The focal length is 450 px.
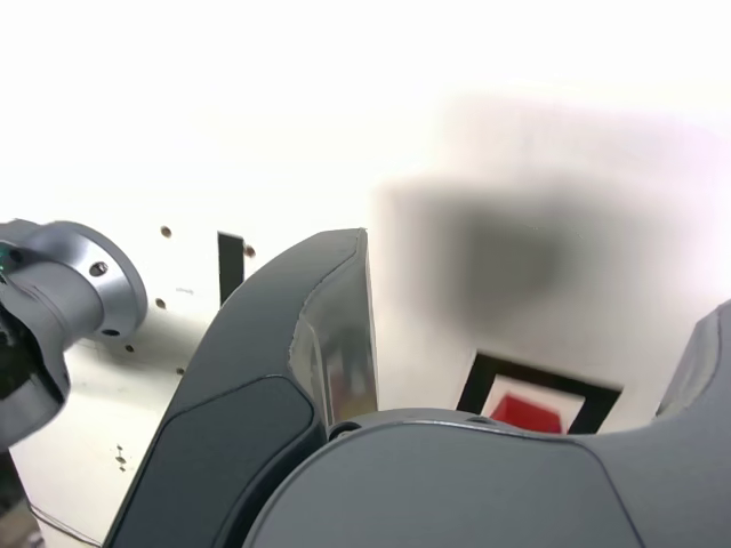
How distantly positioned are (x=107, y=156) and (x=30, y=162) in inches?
2.70

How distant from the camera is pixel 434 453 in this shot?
0.189ft

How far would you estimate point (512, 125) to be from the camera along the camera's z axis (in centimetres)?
23.2

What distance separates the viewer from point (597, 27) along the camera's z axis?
204 millimetres

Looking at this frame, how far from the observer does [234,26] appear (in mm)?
241

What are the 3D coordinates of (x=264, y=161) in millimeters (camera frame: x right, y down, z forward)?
(-60, -70, 274)

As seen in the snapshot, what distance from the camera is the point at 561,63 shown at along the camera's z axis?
0.214m

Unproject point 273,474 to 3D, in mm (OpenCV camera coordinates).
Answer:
(-13, 28, 63)

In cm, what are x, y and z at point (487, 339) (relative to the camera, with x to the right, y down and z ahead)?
(8.4, 4.3, 29.8)

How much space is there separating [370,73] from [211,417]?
0.213 meters

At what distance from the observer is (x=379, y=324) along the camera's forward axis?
31.3 cm

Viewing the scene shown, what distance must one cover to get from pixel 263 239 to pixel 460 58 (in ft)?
0.539

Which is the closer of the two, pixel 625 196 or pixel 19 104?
pixel 625 196

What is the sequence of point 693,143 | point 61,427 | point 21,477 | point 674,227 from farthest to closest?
point 21,477 → point 61,427 → point 674,227 → point 693,143

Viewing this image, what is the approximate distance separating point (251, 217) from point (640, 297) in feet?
0.802

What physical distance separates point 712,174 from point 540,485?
0.789 ft

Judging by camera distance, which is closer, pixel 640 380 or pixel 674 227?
pixel 674 227

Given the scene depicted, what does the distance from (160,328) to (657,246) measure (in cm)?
35.7

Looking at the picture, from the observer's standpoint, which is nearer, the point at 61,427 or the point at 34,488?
the point at 61,427

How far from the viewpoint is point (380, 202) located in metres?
0.269

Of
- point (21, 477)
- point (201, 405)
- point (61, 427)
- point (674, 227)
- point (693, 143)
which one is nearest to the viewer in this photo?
point (201, 405)

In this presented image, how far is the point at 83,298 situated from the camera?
32.2 cm

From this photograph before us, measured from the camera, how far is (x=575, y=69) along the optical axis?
0.213m
